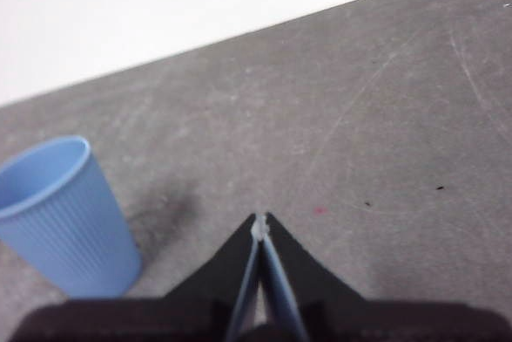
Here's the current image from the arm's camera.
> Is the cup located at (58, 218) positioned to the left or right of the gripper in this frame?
left
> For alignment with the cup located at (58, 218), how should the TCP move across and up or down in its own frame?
left: 5 inches; down: 2 inches
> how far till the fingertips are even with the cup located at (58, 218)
approximately 4 inches
